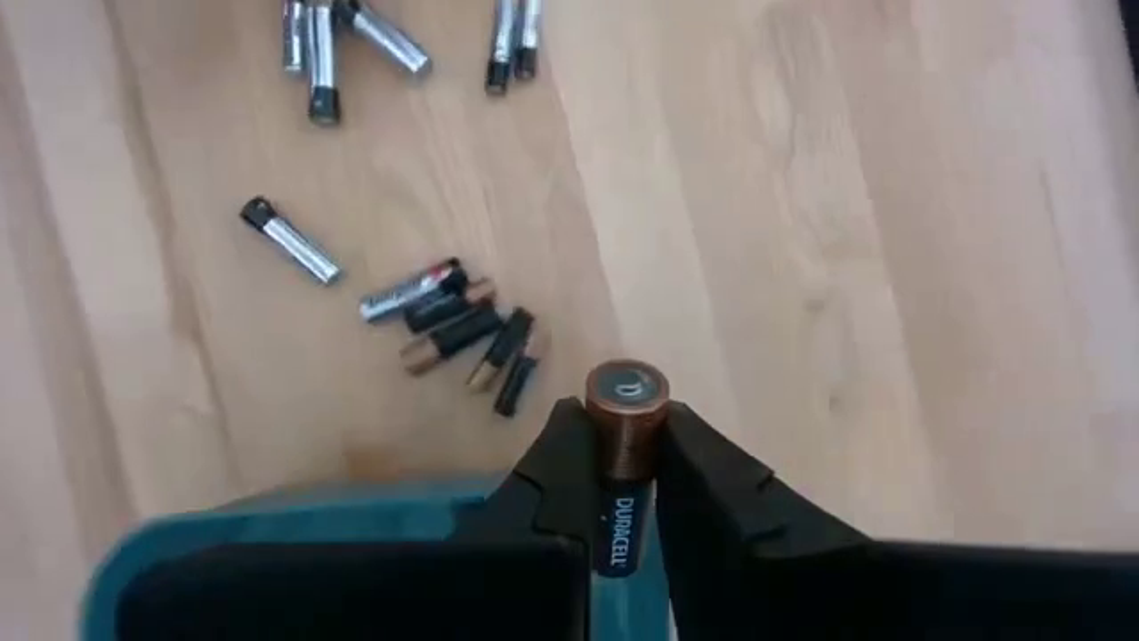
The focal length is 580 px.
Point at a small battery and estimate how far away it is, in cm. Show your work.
Location: (445, 276)
Opposite edges: (359, 310), (463, 272)
Apparent span = √((463 - 359)² + (310 - 272)²) = 111 px
Actual span ≈ 4.9 cm
Distance from the camera = focal length × actual span / apparent span = 580 × 4.9 / 111 = 25.6 cm
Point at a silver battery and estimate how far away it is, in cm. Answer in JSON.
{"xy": [294, 64], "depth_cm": 25.8}
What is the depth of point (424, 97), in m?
0.27
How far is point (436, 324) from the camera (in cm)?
26.6
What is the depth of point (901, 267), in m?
0.29
